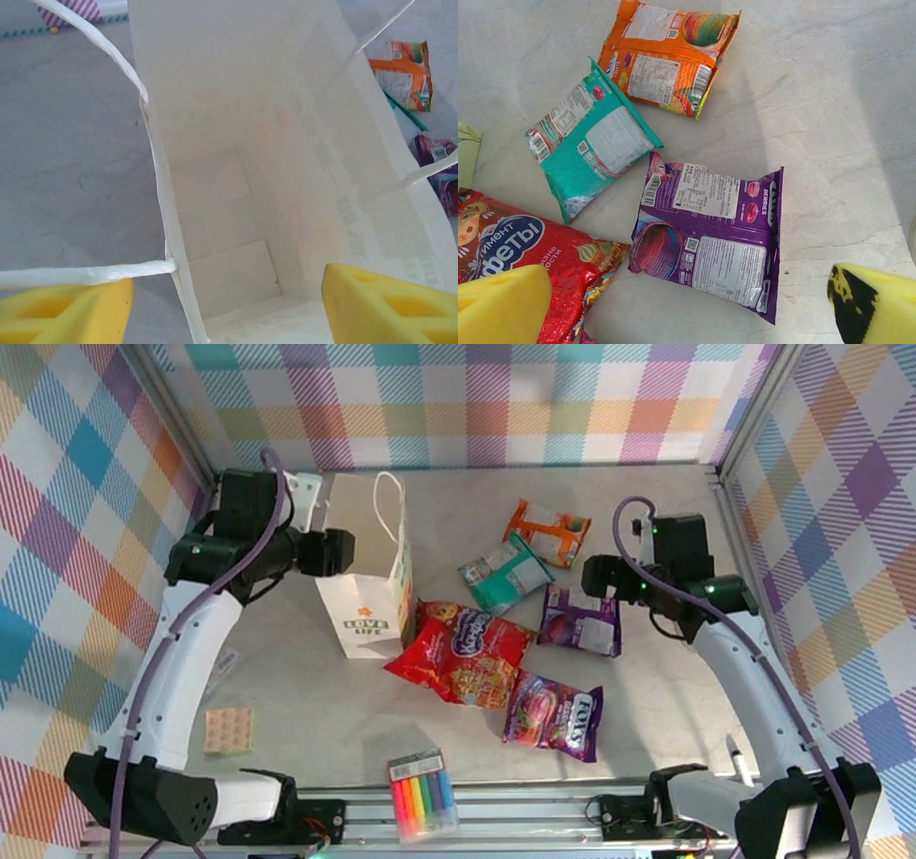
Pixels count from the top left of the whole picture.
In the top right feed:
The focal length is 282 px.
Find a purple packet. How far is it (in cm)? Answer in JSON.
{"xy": [708, 229], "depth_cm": 25.5}
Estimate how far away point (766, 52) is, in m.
0.33
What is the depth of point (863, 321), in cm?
7.6
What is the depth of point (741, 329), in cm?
26.4
